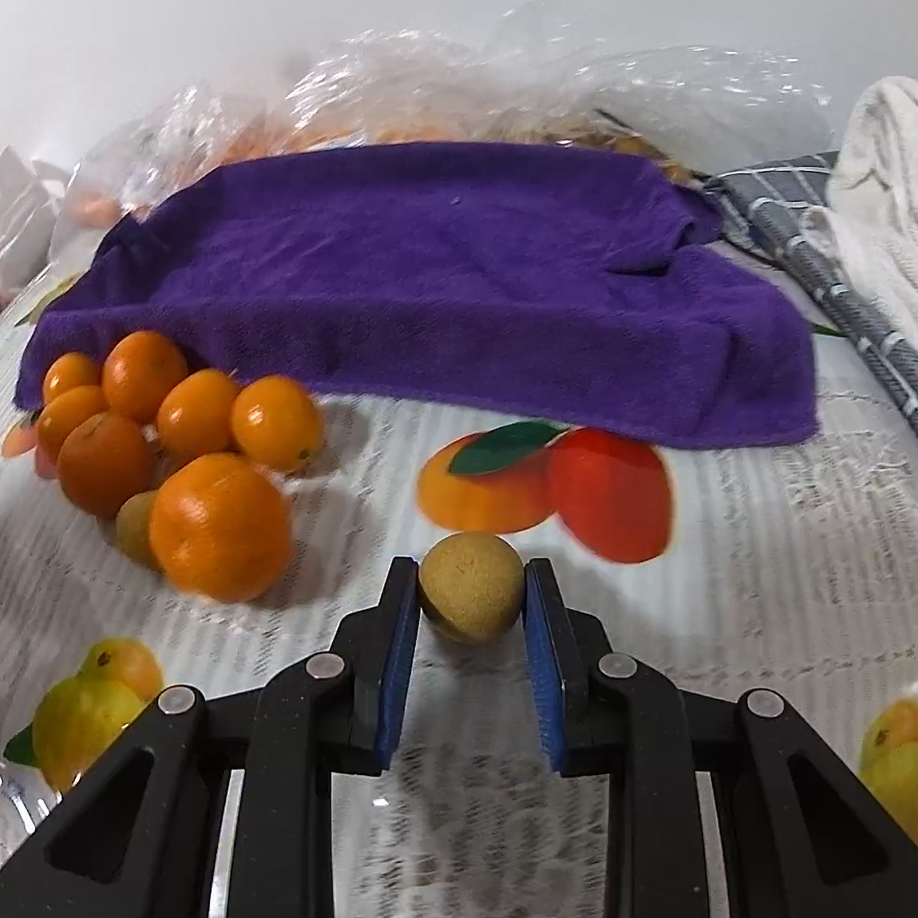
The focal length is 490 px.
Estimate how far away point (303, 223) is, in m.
0.282
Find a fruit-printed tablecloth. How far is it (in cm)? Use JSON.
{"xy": [741, 584], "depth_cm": 12.9}
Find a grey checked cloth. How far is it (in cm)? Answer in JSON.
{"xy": [884, 353], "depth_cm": 17.2}
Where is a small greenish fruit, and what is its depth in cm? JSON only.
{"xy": [138, 524], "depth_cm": 12.7}
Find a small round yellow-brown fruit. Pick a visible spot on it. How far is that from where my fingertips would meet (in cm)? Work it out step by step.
Where the fingertips would meet: at (474, 584), depth ~ 12.9 cm
Small round yellow-brown fruit: at (471, 588), depth ~ 10.7 cm
Ahead = object depth - fingertip depth = 10.7 - 12.9 = -2.2 cm
Right of the fingertips ~ -0.1 cm
Down from the fingertips ~ -0.5 cm
Straight-line distance = sqrt(ahead**2 + right**2 + down**2) = sqrt((-2.2)**2 + (-0.1)**2 + (-0.5)**2) = 2.3 cm
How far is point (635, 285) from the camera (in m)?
0.214
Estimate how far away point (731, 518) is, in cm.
14.4
